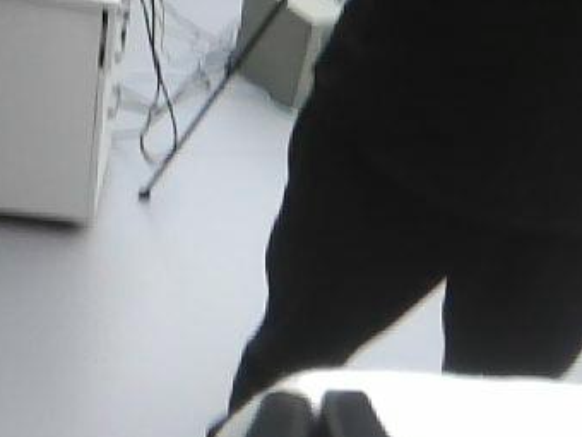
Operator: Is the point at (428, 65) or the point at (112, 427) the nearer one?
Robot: the point at (428, 65)
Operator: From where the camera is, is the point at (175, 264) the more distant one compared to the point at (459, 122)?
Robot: yes
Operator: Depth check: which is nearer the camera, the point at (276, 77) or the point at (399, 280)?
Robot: the point at (399, 280)
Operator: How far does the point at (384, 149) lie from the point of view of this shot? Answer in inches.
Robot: 30.8 inches
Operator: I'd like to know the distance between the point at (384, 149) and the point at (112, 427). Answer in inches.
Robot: 36.5 inches
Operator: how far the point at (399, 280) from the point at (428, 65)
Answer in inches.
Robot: 10.7 inches
